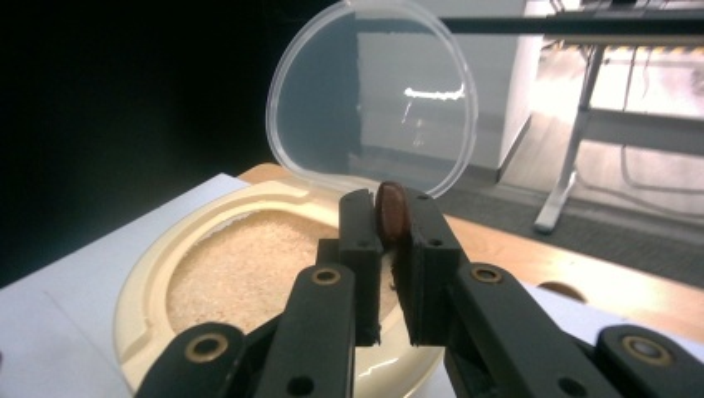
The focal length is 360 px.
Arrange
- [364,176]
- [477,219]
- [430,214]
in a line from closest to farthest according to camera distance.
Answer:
1. [430,214]
2. [364,176]
3. [477,219]

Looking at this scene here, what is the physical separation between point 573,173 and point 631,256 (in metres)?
0.56

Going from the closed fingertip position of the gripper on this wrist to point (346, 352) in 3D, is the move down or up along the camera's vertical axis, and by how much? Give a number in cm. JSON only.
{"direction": "down", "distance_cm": 1.6}

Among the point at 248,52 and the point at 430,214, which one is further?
the point at 248,52

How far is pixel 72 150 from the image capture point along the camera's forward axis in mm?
1005

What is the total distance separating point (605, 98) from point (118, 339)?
200.2 centimetres

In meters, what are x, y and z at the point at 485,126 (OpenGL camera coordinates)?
(0.611, 0.326, -1.637)

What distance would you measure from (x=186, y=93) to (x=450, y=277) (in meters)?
1.33

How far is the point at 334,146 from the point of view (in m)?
0.27

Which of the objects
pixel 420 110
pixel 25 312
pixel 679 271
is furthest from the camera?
pixel 679 271

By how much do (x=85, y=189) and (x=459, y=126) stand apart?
1201 millimetres

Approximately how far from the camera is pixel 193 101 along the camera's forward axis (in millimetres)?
1239

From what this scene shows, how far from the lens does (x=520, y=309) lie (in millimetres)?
61

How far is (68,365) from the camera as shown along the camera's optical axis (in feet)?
1.11

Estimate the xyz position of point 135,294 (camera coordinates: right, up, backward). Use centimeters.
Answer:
(-12.0, -5.3, -19.9)

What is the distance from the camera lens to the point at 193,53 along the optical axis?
1.19 metres

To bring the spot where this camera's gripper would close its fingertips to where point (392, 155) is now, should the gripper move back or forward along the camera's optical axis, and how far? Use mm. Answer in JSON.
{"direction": "forward", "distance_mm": 127}

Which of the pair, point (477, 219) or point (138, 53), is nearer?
point (138, 53)

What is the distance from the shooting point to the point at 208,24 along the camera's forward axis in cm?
120.6

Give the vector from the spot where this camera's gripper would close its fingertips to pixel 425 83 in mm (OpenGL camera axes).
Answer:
(37, 76, -107)

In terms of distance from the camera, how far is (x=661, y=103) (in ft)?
5.16

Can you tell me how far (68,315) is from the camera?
391 millimetres

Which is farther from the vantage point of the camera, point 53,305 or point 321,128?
point 53,305

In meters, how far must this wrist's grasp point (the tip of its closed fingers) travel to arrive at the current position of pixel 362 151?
0.15

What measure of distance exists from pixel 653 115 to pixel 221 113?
66.44 inches

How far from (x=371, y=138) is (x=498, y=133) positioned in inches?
61.00

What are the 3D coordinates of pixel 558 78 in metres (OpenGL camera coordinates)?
(1.517, 0.876, -2.621)
